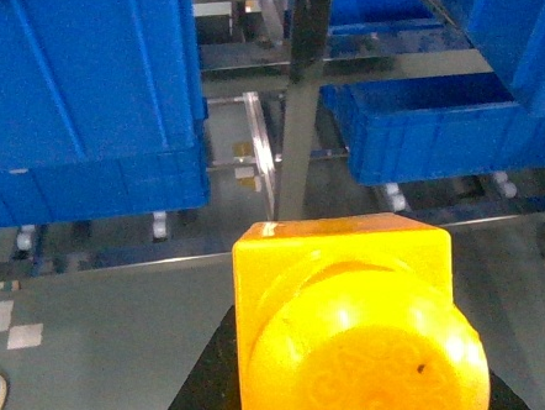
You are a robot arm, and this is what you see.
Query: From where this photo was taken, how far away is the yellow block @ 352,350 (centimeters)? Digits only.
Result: 6.0
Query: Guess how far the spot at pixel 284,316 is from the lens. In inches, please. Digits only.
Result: 2.6
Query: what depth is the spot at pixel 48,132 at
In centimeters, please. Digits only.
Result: 37.9
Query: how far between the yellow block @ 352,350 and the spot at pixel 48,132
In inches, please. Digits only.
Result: 14.7
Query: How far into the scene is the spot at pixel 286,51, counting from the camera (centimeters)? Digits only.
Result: 52.9
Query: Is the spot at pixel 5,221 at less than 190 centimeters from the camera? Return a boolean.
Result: true
